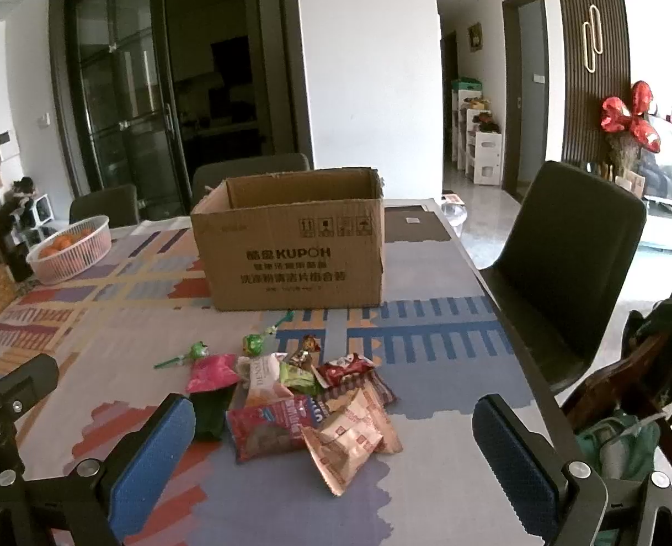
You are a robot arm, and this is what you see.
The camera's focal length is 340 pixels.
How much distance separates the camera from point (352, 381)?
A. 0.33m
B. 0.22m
A.
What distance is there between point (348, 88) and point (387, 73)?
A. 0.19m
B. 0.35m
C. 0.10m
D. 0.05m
A.
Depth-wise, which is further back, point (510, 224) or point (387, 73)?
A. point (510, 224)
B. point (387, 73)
A.
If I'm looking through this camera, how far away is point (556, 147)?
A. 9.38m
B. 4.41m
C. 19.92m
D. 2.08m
D.
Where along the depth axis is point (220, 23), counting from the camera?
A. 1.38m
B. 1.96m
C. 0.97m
A.
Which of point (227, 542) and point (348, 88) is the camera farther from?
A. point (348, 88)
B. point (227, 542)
A.
